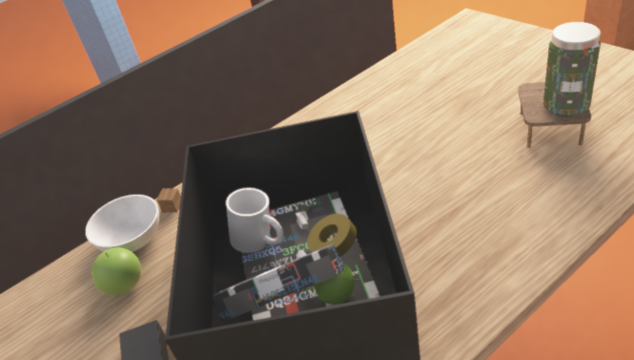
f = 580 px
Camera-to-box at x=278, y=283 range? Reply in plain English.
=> About 30.2 inches from the camera.
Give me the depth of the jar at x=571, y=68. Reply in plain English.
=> Close to 38.9 inches.
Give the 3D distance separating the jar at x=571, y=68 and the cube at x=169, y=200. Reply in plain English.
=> Straight line: 29.6 inches.
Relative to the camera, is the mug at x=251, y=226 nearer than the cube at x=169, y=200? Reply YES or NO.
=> YES.
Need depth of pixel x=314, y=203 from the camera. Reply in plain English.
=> Approximately 39.3 inches.
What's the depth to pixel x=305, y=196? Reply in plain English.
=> About 42.8 inches from the camera.
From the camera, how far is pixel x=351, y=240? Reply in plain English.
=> 31.9 inches from the camera.
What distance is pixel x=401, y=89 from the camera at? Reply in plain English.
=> It's roughly 52.4 inches from the lens.
